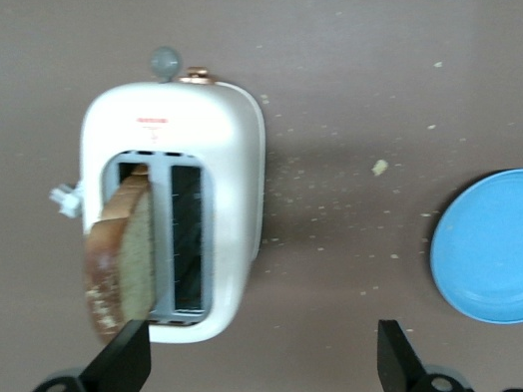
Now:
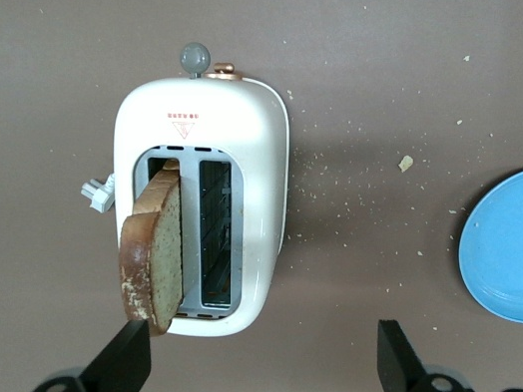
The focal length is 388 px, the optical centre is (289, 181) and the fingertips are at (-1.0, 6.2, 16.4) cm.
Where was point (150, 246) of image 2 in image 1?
[117, 252]
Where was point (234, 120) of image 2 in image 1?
[204, 124]
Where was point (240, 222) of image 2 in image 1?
[212, 227]
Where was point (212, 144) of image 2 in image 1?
[182, 148]
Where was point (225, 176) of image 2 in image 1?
[197, 180]
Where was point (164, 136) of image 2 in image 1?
[133, 140]
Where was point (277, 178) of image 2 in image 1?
[250, 182]
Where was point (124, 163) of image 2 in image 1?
[92, 168]
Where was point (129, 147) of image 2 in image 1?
[97, 151]
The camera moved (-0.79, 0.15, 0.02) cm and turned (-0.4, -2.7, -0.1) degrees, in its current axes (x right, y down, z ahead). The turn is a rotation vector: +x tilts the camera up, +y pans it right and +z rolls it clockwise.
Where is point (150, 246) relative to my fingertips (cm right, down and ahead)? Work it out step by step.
Match in image 1: (117, 252)
Lens distortion: small, but the point shifts too little to triangulate reliably
Depth by eye ≈ 24.6 cm
Right of the camera = (x - centre x) × depth / focal length = (150 - 289) × 24.6 / 388 = -8.8 cm
Down from the camera = (y - centre y) × depth / focal length = (246 - 181) × 24.6 / 388 = 4.1 cm
From the fingertips = (right, down, depth) - fingertips = (-8.8, 4.1, 24.6) - (-1.0, 6.2, 16.4) = (-7.8, -2.1, 8.2) cm
Would closing now pinch that exact spot? no
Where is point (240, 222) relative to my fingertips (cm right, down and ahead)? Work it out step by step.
Match in image 1: (212, 227)
Lens distortion: small
Corrected for the turn = (212, 227) rotated by (0.4, 2.7, 0.1) degrees = (231, 224)
Shift in x = 231 - 240 = -9 px, too small to triangulate
Depth by eye ≈ 31.1 cm
Right of the camera = (x - centre x) × depth / focal length = (240 - 289) × 31.1 / 388 = -3.9 cm
Down from the camera = (y - centre y) × depth / focal length = (222 - 181) × 31.1 / 388 = 3.3 cm
From the fingertips = (right, down, depth) - fingertips = (-3.9, 3.3, 31.1) - (-1.0, 6.2, 16.4) = (-2.9, -2.9, 14.7) cm
Would closing now pinch that exact spot? no
